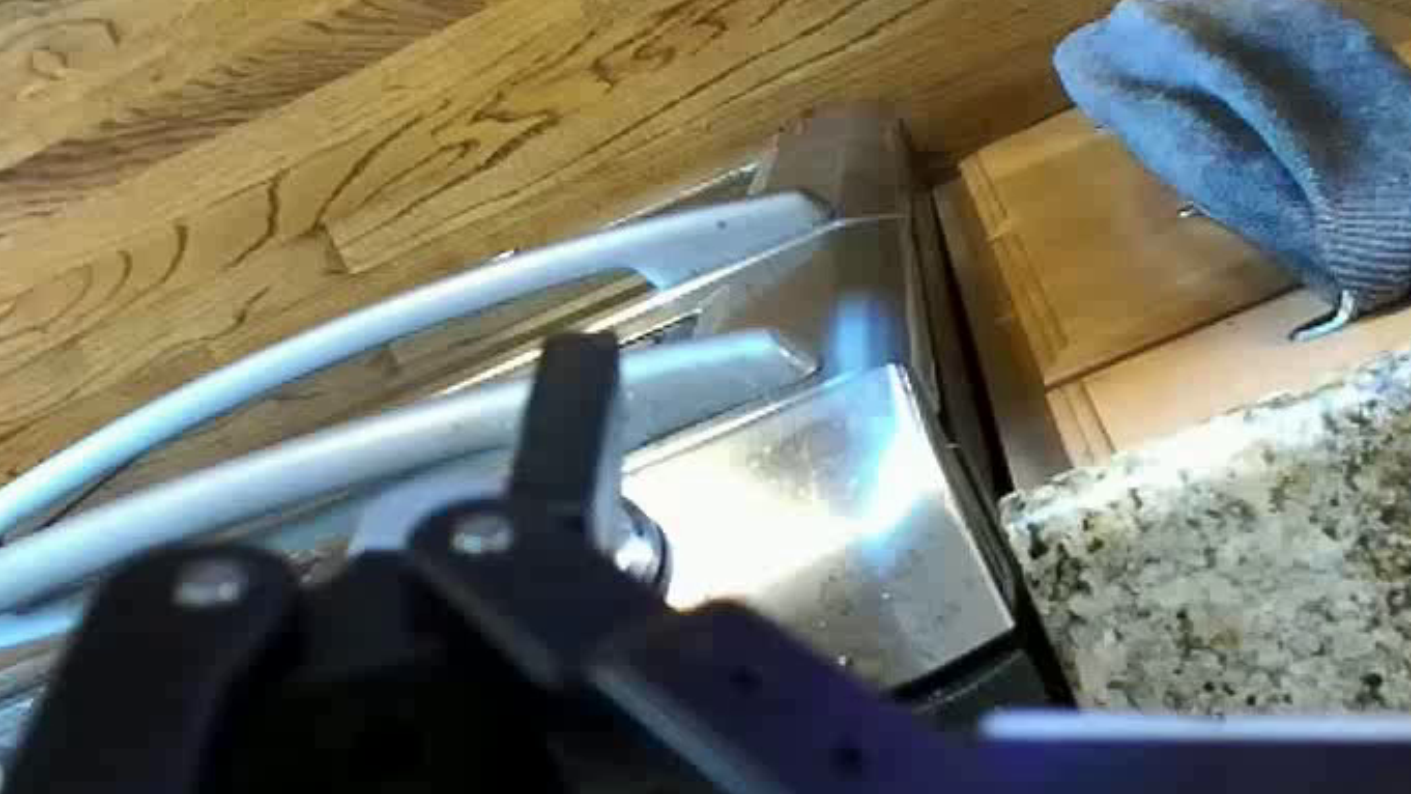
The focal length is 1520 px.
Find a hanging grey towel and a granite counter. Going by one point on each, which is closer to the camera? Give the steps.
Hanging grey towel: pixel (1285, 125), depth ≈ 65.1 cm
Granite counter: pixel (1285, 560), depth ≈ 50.4 cm
Compare the depths: 50.4 < 65.1
Answer: granite counter
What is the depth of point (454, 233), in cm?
138.2
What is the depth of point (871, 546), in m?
0.506
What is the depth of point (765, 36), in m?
1.316
